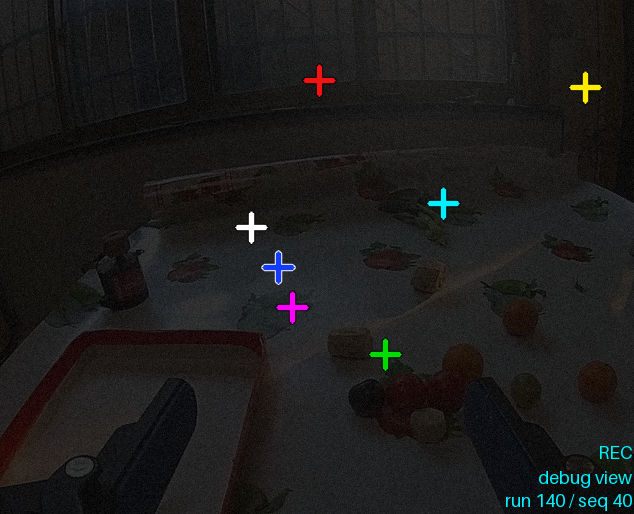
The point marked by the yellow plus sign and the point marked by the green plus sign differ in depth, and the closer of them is the point marked by the green plus sign.
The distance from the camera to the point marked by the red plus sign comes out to 1554 mm.
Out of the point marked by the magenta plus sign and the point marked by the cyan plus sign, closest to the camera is the point marked by the magenta plus sign.
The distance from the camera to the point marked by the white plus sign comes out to 674 mm.
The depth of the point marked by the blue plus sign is 531 mm.
